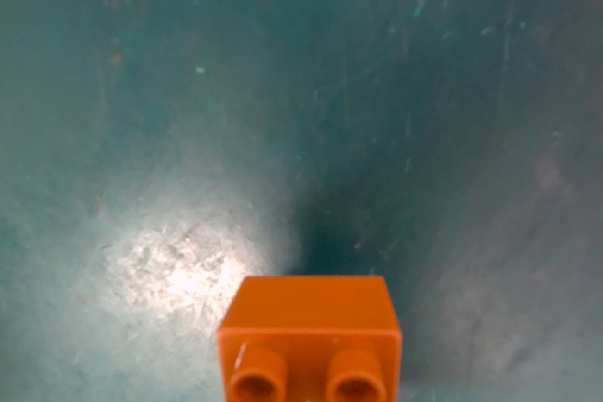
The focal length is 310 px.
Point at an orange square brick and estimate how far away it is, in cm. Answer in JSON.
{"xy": [309, 334], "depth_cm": 5.6}
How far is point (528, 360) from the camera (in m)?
0.099
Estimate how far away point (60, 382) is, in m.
0.116
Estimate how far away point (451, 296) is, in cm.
9.3
